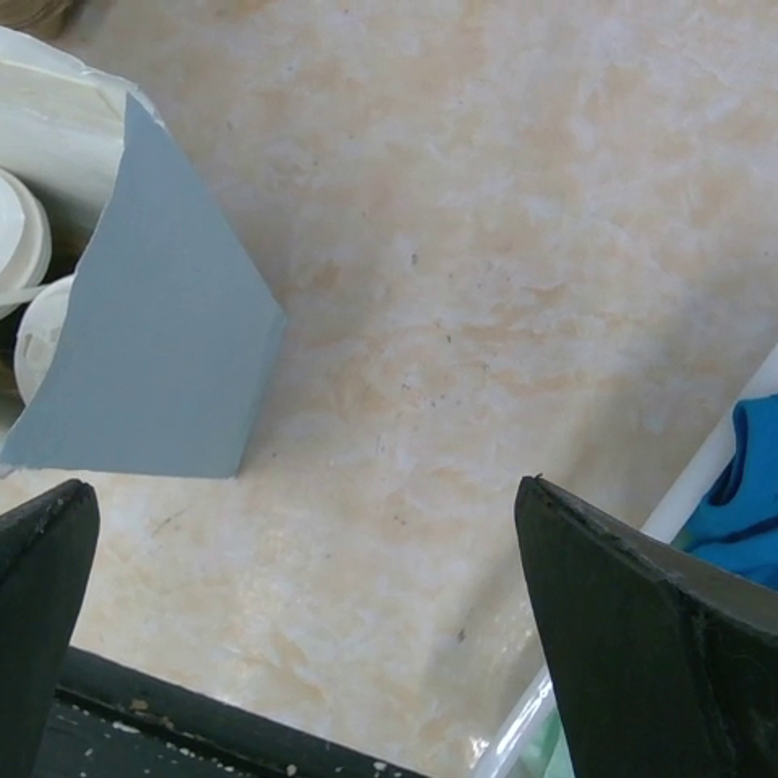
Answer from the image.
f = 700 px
> Give the horizontal offset in the image from the fingertips to the white lid at x=44, y=316. Tell me briefly.
Probably 12.5 cm to the left.
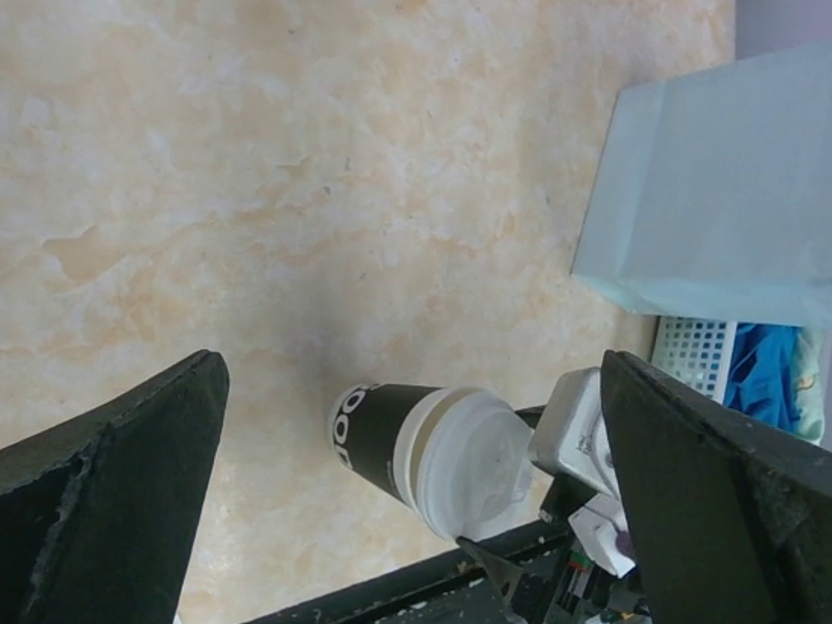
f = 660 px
> Give the horizontal offset in the image from the fingertips to the white lid at x=474, y=465. Tell me briefly.
Probably 3.6 cm to the right.
